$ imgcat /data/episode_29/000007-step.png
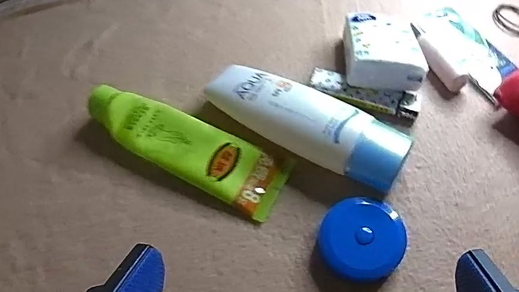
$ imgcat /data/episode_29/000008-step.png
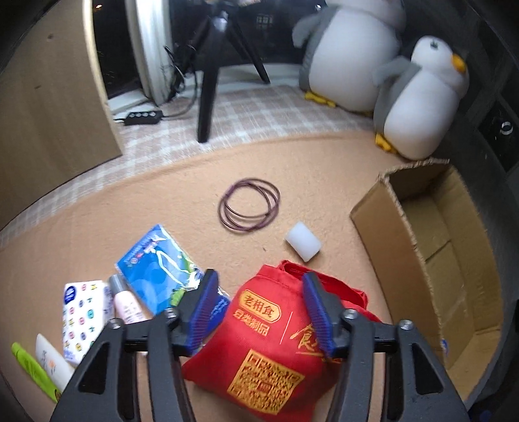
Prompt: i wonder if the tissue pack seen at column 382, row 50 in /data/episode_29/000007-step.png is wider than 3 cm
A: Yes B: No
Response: A

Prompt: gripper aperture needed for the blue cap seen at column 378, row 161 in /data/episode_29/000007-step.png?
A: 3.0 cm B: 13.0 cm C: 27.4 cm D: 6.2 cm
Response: A

